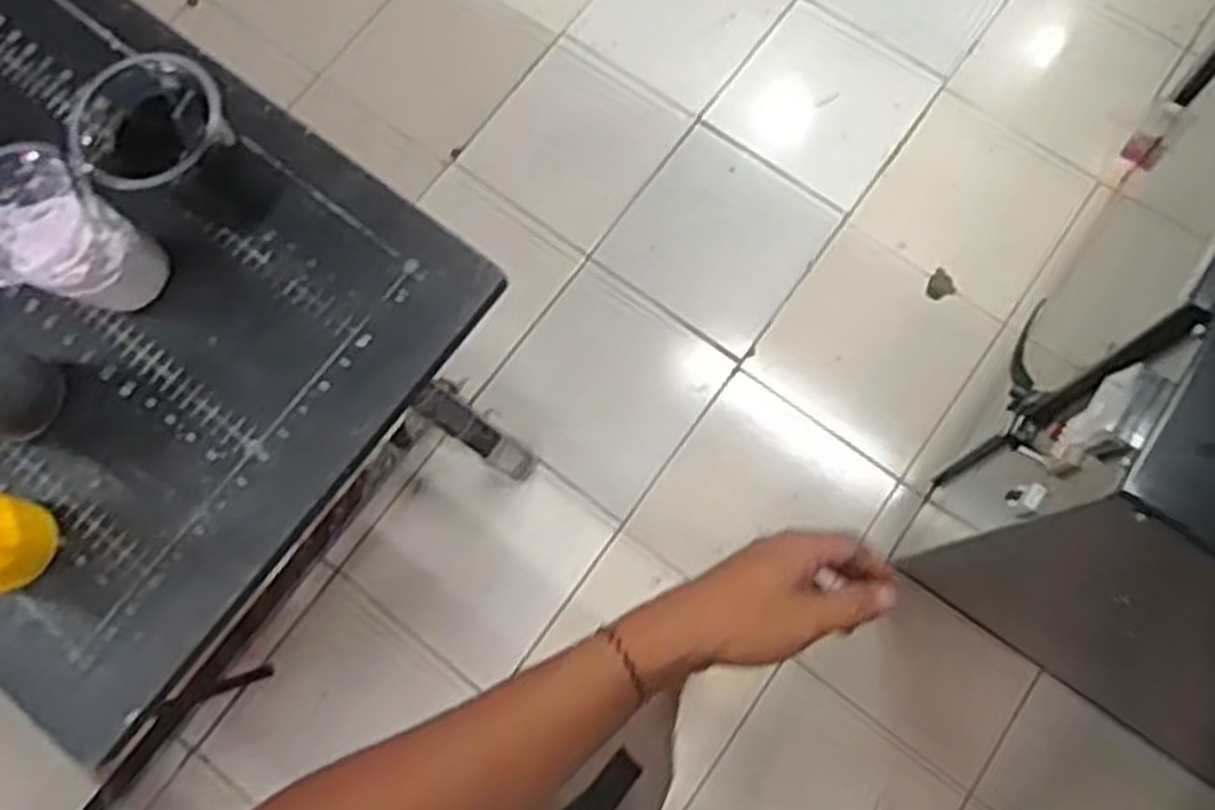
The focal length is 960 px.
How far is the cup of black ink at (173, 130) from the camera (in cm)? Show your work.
Endpoints: (64, 117), (283, 183)
Actual size ≈ 15.4 cm
Size in pixels = √((283 - 64)² + (183 - 117)²) = 229 px
Distance = focal length · actual size / size in pixels = 960 · 15.4 / 229 = 64.6 cm
